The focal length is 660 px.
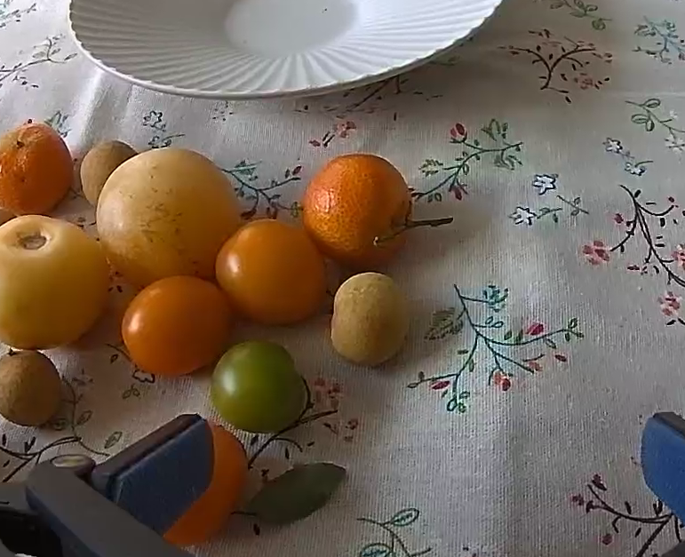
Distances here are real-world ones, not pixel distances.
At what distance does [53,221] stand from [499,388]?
0.154 m

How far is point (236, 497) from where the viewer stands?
0.551 ft

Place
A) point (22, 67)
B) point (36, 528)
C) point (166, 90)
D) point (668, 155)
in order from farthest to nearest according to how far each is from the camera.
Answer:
point (22, 67)
point (668, 155)
point (166, 90)
point (36, 528)

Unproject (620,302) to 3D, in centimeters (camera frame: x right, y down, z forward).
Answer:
(9.2, 0.8, 20.6)

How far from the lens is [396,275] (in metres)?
0.219

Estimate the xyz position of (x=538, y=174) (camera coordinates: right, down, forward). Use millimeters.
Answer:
(72, -38, 234)

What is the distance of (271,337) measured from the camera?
21.0 cm

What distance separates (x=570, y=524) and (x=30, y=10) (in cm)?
38.1

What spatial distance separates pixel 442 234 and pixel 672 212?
89 mm

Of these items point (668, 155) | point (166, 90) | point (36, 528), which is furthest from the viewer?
point (668, 155)

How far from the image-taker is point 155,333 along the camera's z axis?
0.193 m

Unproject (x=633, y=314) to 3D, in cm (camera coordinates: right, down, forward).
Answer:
(9.5, 1.2, 20.3)

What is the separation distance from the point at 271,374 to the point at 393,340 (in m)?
0.037

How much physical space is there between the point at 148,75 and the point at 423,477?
6.91 inches

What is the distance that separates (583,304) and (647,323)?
0.075ft

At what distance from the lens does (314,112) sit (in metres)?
0.272

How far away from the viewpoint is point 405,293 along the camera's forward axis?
0.216 m

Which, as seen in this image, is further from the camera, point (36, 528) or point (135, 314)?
point (135, 314)

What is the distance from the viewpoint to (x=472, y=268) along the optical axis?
0.217m

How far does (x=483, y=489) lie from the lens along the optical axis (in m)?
0.175

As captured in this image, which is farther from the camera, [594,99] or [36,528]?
[594,99]

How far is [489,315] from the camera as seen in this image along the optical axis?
20.5cm
